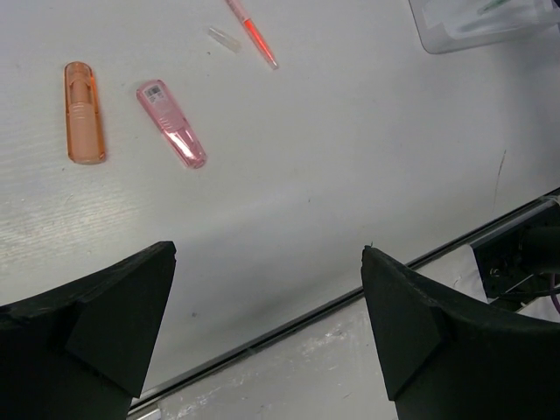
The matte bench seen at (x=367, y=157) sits 16 in from the camera.
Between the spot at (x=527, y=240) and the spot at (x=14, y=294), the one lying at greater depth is the spot at (x=527, y=240).
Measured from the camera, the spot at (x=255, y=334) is 13 in away.
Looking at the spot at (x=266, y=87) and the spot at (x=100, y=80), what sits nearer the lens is the spot at (x=100, y=80).
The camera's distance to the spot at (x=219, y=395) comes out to 12 in.
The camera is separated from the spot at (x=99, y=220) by 11 in.
